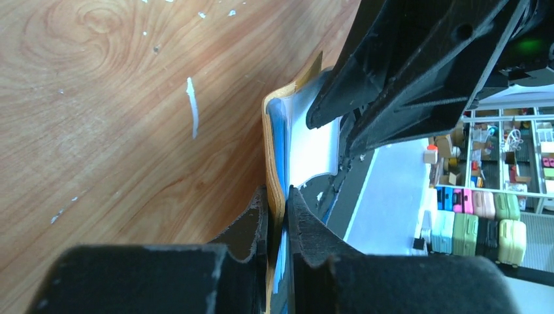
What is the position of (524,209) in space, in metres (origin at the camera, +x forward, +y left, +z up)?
(3.712, -3.219, -0.663)

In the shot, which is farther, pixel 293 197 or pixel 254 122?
pixel 254 122

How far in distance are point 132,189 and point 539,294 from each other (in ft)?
15.053

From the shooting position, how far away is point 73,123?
113 millimetres

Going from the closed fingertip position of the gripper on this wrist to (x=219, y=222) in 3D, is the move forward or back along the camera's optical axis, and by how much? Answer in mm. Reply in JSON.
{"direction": "forward", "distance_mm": 30}

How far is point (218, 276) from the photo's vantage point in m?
0.032

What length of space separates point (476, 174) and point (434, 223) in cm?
109.1

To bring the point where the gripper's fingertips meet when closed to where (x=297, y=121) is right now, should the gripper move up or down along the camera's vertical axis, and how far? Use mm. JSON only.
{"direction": "up", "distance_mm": 42}

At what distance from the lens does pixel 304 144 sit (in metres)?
0.194

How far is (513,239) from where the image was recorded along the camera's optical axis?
325.5 centimetres

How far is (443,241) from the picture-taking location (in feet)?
11.851

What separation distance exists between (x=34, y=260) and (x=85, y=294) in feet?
0.348

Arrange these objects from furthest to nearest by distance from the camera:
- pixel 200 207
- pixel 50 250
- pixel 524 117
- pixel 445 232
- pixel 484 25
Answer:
pixel 524 117 > pixel 445 232 > pixel 200 207 > pixel 484 25 > pixel 50 250

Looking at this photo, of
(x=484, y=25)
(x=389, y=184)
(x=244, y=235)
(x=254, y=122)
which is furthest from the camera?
(x=389, y=184)

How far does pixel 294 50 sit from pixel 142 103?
0.486ft

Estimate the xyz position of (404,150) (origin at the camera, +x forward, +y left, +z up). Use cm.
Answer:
(57.9, -25.1, 2.0)

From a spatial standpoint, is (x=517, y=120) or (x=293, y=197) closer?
(x=293, y=197)

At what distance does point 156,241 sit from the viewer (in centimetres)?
14.5

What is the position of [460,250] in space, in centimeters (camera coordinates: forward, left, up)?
(351.5, -224.6, -114.4)

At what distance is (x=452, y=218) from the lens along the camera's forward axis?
12.145 ft

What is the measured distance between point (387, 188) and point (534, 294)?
414.9 centimetres

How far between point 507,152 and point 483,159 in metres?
0.311

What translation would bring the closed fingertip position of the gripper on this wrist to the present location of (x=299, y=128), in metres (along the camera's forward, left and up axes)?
(0.034, -0.013, 0.038)

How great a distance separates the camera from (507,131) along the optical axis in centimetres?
408.9

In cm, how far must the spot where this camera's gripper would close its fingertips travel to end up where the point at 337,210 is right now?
18.6

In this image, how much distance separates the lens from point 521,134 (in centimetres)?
398.7

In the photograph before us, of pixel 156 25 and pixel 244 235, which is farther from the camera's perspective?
pixel 156 25
